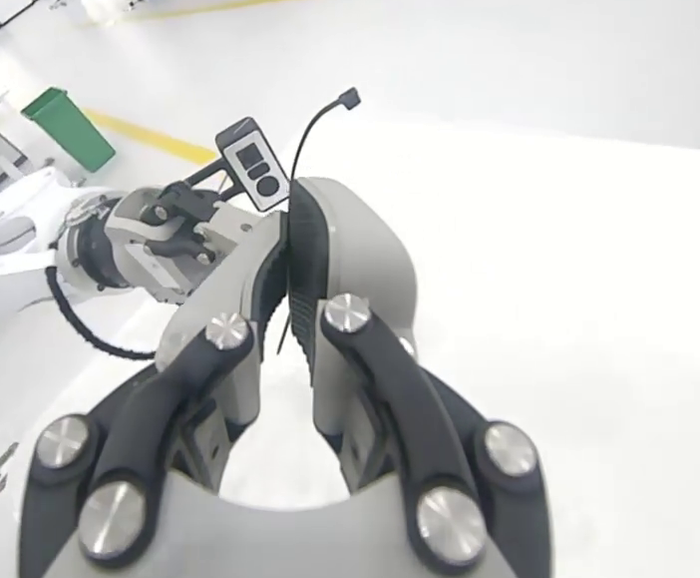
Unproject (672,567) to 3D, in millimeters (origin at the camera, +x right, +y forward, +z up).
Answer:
(155, 277, -131)

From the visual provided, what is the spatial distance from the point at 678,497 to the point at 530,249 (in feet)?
0.58

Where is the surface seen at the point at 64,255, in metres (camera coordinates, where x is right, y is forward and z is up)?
(-0.187, 0.267, 0.022)

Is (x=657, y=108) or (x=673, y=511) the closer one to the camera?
(x=673, y=511)

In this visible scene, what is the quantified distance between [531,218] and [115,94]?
3739 mm

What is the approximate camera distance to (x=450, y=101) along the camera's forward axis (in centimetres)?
161.3

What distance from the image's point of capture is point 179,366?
0.08 m

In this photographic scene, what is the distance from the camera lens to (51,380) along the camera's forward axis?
5.258 ft

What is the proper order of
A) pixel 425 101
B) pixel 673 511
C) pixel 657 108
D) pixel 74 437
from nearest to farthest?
pixel 74 437 < pixel 673 511 < pixel 657 108 < pixel 425 101

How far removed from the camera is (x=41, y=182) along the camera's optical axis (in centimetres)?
30.1

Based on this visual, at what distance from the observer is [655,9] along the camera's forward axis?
147.0cm

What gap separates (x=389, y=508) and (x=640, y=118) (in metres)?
1.54

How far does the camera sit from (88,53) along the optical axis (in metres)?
4.28

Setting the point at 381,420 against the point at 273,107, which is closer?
the point at 381,420

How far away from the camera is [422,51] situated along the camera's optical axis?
6.075ft

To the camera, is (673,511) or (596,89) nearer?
(673,511)

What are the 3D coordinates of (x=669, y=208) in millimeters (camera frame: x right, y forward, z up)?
(238, 370, 67)

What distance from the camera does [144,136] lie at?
8.120 ft

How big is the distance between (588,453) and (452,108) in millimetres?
1503

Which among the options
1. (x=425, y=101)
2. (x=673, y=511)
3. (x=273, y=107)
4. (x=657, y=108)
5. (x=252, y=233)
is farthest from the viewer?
(x=273, y=107)

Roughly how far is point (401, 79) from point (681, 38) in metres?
0.89

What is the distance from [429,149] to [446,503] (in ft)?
1.58

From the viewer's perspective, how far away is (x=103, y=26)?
4.76 metres
